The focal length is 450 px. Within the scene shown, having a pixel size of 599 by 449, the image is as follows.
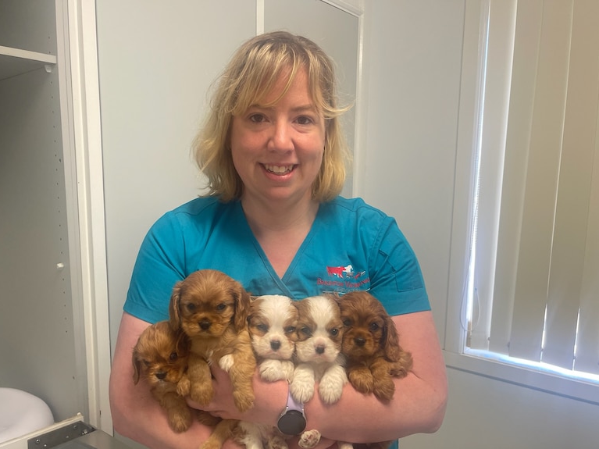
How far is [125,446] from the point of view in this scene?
1112mm

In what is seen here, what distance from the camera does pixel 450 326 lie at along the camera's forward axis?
1797 mm

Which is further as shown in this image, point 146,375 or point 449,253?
point 449,253

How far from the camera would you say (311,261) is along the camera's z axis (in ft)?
2.96

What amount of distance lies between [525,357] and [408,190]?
2.53 ft

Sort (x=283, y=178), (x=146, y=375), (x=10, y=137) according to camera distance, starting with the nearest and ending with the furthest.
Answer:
(x=146, y=375) → (x=283, y=178) → (x=10, y=137)

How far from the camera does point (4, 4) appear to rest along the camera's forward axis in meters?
1.19

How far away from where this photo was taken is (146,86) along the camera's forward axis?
123 centimetres

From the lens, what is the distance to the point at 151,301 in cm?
82

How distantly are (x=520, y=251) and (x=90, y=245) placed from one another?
139 cm

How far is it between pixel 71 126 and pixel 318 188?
2.11ft

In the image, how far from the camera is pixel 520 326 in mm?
1600

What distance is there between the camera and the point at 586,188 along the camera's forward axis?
1445 millimetres

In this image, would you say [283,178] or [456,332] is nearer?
[283,178]

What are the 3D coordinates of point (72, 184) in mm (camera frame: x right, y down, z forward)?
(-577, -101, 1117)

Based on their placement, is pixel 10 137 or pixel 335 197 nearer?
pixel 335 197

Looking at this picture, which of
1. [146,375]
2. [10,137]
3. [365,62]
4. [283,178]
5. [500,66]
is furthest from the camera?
[365,62]

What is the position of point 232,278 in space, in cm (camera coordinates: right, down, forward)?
(-12, 10, 79)

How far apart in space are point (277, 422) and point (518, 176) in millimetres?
1276

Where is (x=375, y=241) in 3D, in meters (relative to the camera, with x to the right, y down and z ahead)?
(0.16, 0.04, 0.92)

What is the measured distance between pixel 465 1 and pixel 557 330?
4.07ft

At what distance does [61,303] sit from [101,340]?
15 cm

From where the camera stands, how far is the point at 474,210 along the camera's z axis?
1.71 metres
